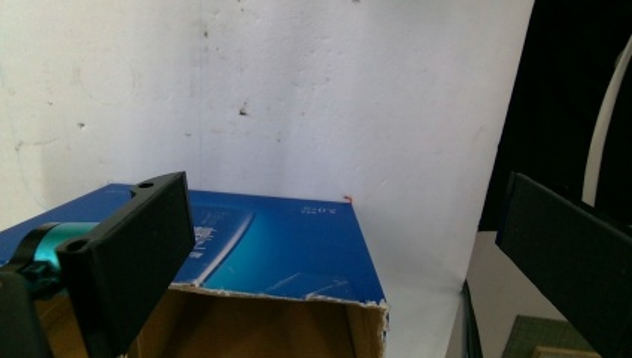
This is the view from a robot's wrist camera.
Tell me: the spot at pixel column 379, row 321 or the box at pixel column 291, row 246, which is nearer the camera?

Of the spot at pixel column 379, row 321 and the box at pixel column 291, row 246, the shallower in depth is the spot at pixel column 379, row 321.

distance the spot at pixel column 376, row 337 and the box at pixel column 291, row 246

distance from the spot at pixel column 376, row 337 to the box at pixel column 291, row 246 is roughly 8.0 cm

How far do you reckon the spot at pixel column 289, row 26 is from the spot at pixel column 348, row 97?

In the real scene, the spot at pixel column 289, row 26 and the spot at pixel column 348, row 97 are separated by 8.3 cm, point to point.

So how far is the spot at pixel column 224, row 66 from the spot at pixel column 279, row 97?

The actual distance between the spot at pixel column 224, row 66 and the spot at pixel column 279, row 97 is close to 5.7 cm.

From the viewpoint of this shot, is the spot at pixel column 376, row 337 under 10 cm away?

no

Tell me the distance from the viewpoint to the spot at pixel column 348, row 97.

The camera is separated from the spot at pixel column 348, row 97 by 30.8 cm.

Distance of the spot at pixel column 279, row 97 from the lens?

The depth of the spot at pixel column 279, row 97 is 30.6 cm.

